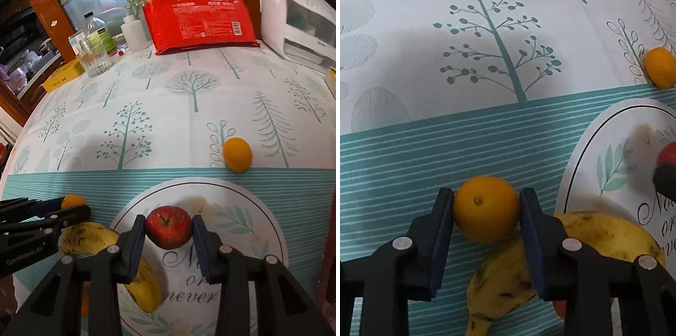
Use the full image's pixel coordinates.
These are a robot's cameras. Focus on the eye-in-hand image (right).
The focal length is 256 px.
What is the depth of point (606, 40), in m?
0.191
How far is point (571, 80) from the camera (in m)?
0.170
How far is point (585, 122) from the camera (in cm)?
16.2
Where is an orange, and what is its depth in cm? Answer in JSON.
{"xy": [486, 208], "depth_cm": 10.3}
